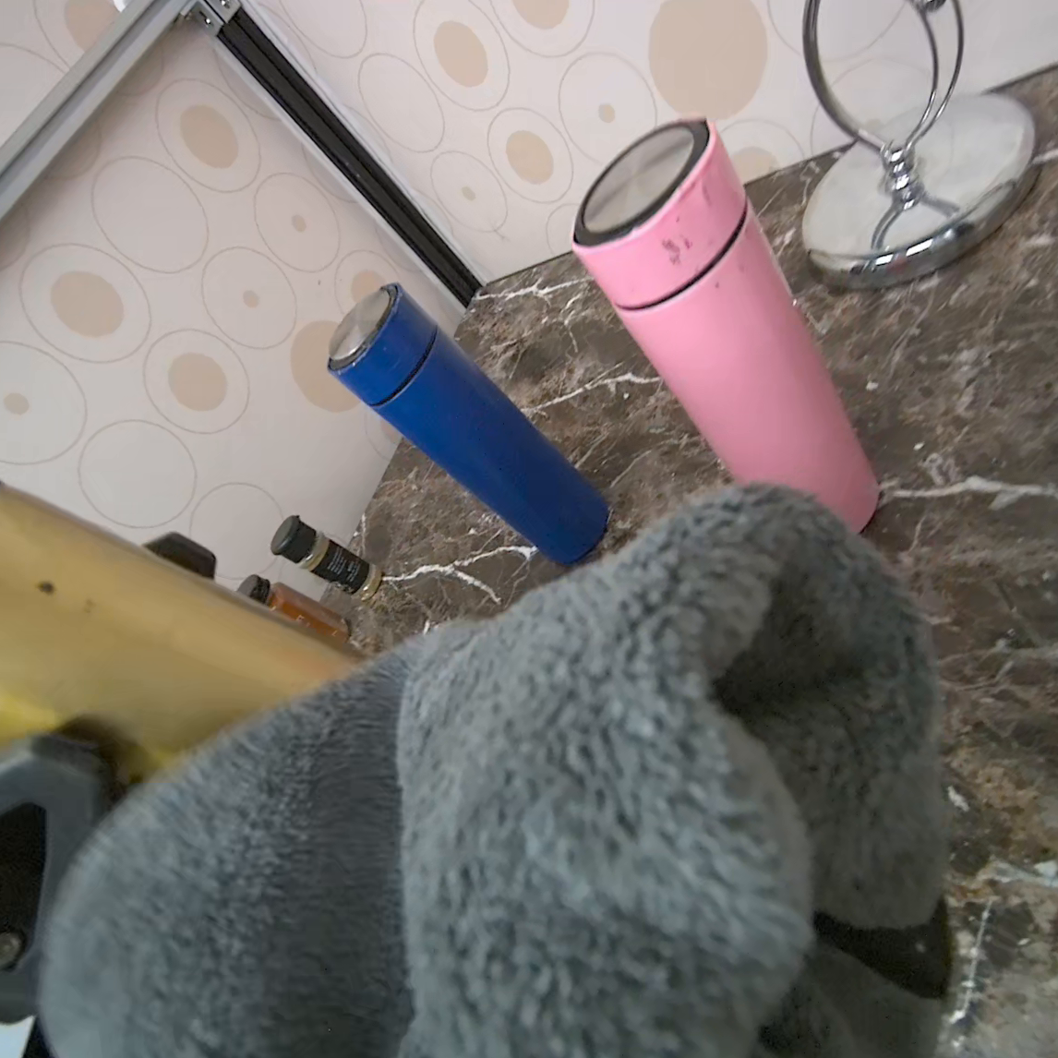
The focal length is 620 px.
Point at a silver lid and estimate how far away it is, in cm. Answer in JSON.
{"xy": [363, 320], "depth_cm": 35.8}
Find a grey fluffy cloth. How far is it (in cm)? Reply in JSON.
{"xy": [289, 894], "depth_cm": 7.4}
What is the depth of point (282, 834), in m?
0.077
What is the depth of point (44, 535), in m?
0.146
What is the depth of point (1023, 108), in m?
0.420
